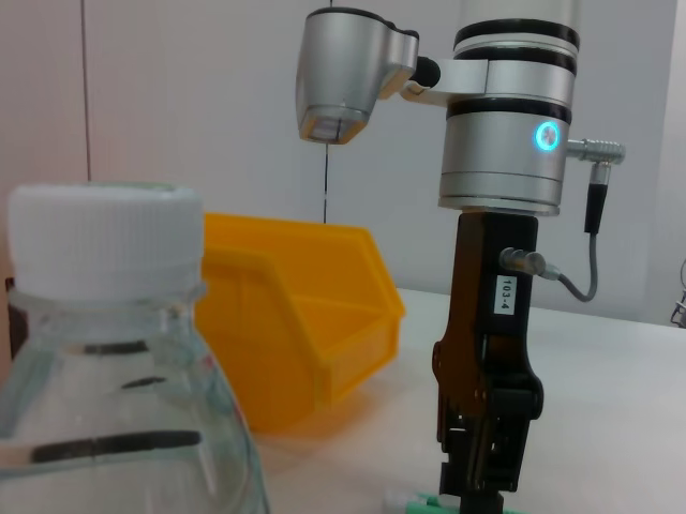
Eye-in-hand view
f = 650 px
Input: I need to know: is the spot at pixel 331,333 nearer the camera than the spot at pixel 252,293 is?
Output: no
Input: how far away is the spot at pixel 106,144 from the camera in this shot
(in cm)
Output: around 53.8 cm
Input: What depth does the camera see the spot at pixel 569,348 at in cm?
Output: around 62.0 cm
Input: Pick the nearer of the spot at pixel 675,162 and the spot at pixel 39,393.
Output: the spot at pixel 39,393
Input: what depth is the spot at pixel 500,48 at
(in cm)
Output: around 29.0 cm
Input: Q: distance between the spot at pixel 500,48 and the spot at pixel 675,162 in cm?
Output: around 213.1 cm
